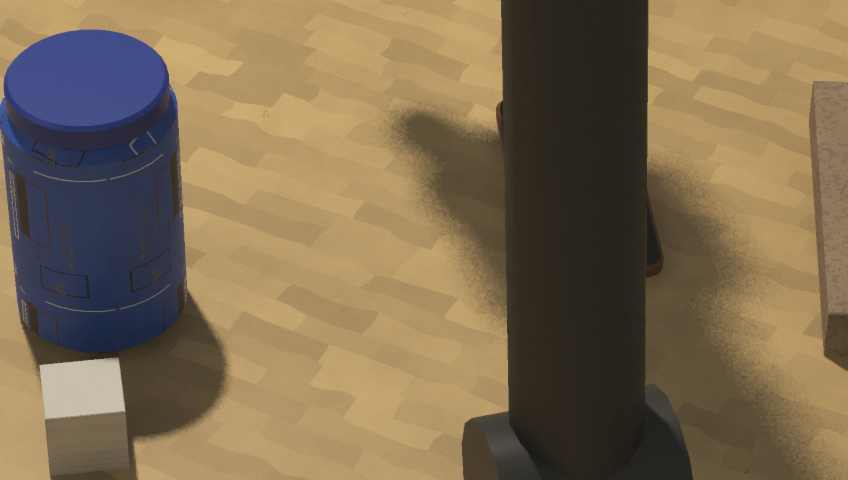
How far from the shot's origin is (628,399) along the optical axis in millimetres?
1391

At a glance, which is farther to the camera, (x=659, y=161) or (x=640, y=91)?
(x=659, y=161)

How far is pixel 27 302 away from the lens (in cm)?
166.6

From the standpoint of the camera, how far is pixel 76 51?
5.314ft

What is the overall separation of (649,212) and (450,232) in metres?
0.105

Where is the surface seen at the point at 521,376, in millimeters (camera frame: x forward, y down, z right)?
(1388, 57, 41)

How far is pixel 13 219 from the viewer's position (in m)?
1.638

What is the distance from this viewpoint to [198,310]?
1698 mm

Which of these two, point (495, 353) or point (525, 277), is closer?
point (525, 277)

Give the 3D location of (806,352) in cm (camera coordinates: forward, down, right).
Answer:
(167.8, 5.7, 19.4)

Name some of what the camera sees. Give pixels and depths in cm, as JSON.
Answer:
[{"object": "block", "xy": [84, 416], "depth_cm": 158.4}]

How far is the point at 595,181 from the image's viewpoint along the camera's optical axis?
4.338 ft

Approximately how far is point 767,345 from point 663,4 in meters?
0.289

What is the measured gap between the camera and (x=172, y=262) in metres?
1.657

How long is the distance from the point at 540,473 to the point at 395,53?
1.660ft

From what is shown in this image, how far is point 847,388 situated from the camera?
1658mm

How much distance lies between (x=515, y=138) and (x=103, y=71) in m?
0.344

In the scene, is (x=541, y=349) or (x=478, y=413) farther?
(x=478, y=413)
